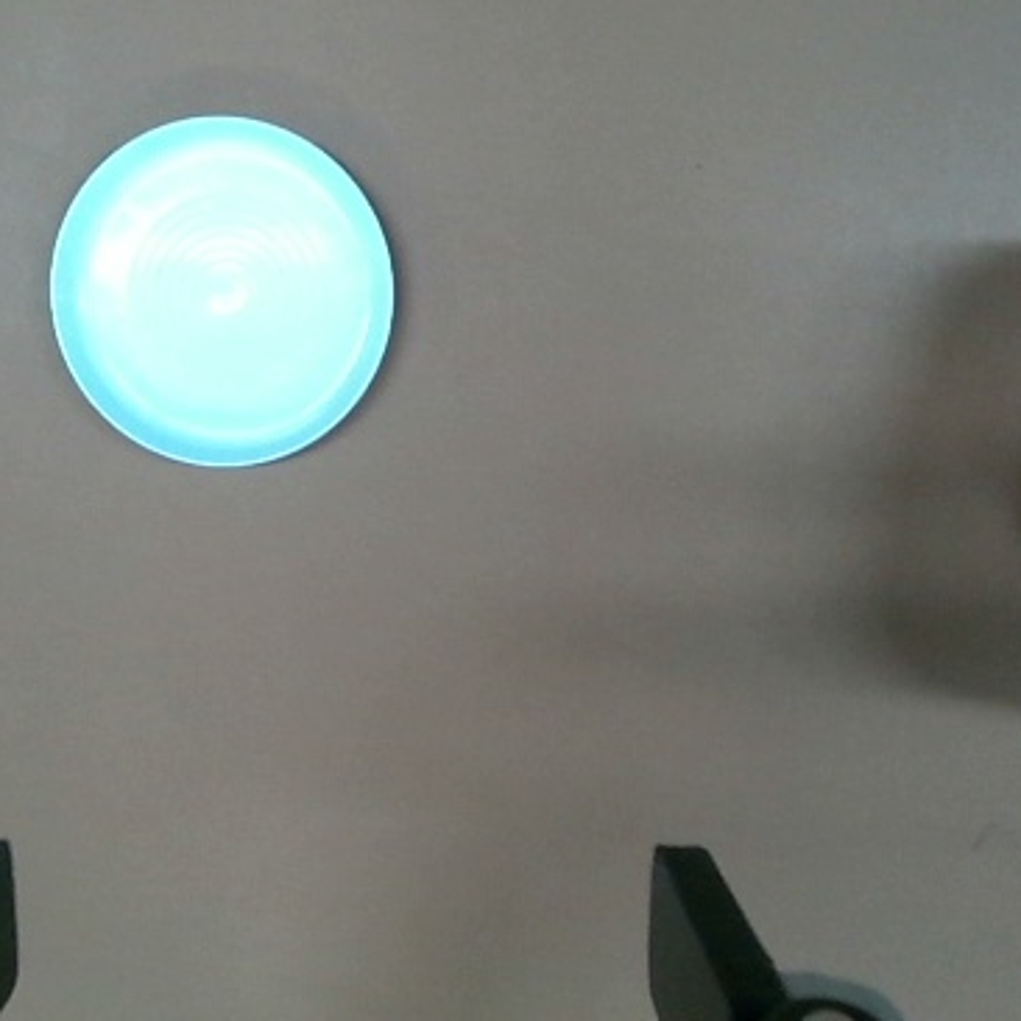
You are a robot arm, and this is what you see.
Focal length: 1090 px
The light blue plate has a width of 0.184 metres.
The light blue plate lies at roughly 0.587 metres from the camera.
